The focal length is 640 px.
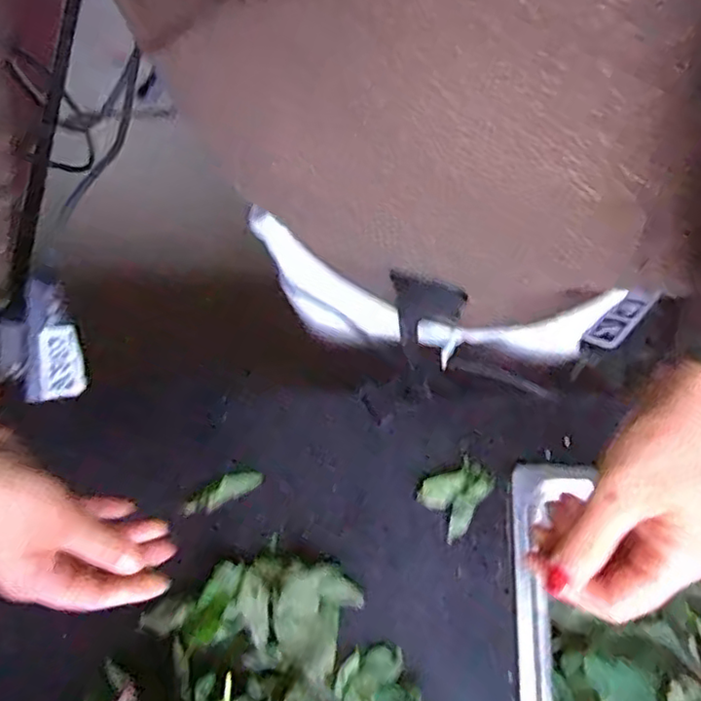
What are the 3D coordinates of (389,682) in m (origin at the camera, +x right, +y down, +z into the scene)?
(0.030, 0.248, 0.480)

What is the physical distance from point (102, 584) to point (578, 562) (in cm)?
25.7

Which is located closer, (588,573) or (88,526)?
(588,573)

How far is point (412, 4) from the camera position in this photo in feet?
0.476

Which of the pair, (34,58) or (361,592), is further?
(361,592)

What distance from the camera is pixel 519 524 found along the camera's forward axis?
514 mm

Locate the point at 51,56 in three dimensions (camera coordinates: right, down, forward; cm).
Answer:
(-15.5, -15.2, 33.2)

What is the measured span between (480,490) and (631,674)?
0.679ft

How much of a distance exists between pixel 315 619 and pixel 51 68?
1.334 feet

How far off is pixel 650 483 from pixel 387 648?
11.51 inches

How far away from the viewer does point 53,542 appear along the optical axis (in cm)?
33.3

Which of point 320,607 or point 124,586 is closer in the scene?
point 124,586

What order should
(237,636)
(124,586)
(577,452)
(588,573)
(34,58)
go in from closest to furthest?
(588,573) < (34,58) < (124,586) < (237,636) < (577,452)

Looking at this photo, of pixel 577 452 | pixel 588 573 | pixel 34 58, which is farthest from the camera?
pixel 577 452

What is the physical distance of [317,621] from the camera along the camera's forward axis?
0.489 metres

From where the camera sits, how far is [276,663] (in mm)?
475

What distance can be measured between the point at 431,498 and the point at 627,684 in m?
0.231

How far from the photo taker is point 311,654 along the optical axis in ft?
1.570

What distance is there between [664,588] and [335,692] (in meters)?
0.284

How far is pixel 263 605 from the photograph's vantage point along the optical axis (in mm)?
487

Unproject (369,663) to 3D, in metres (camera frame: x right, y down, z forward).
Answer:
(0.014, 0.238, 0.487)

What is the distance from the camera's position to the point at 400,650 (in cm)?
49.2

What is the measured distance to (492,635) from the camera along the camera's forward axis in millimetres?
489
